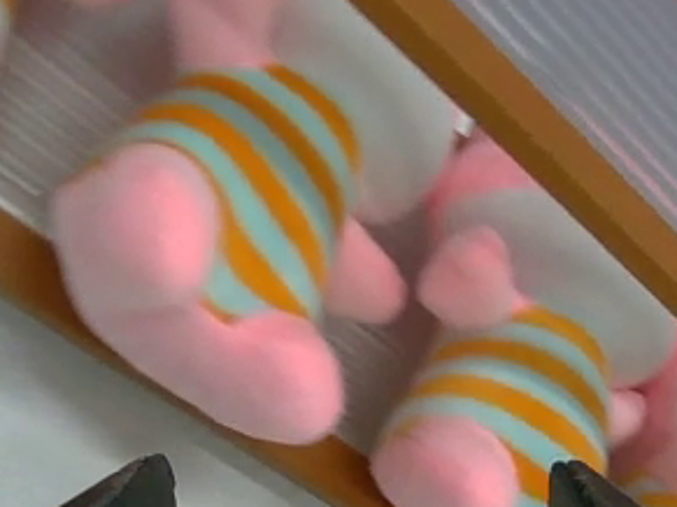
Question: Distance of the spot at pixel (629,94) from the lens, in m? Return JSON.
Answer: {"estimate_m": 0.273}

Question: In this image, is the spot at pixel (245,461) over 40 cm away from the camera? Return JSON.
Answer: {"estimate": false}

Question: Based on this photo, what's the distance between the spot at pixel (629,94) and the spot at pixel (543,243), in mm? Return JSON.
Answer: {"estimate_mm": 62}

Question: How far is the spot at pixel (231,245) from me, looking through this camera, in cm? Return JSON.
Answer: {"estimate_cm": 24.5}

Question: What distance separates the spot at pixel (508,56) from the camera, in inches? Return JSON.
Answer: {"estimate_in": 9.1}

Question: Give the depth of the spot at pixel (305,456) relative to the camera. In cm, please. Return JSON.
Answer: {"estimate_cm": 31.5}

